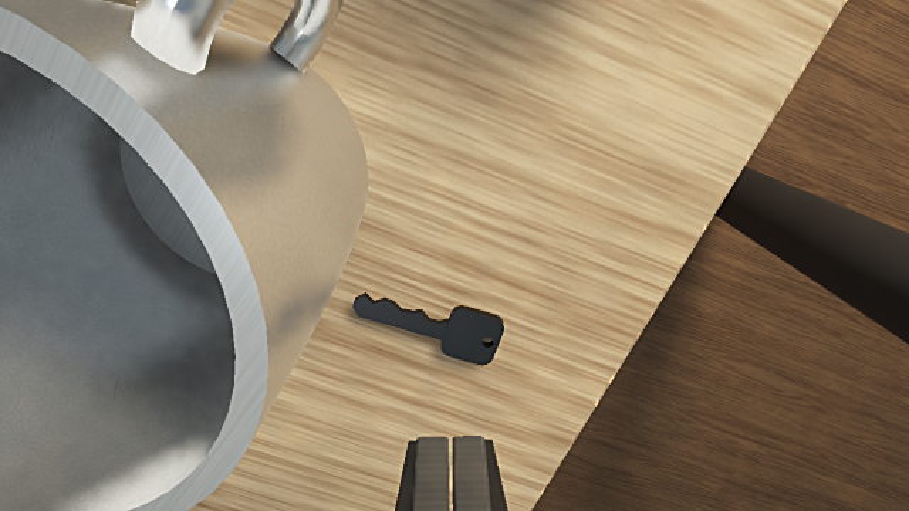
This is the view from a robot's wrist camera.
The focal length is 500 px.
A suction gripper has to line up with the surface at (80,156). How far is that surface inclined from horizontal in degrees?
85°

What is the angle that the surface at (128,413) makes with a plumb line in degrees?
1°

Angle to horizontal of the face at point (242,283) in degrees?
0°

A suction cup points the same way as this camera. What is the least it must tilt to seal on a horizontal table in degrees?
22°

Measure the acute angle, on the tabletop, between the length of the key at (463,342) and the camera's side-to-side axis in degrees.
17°

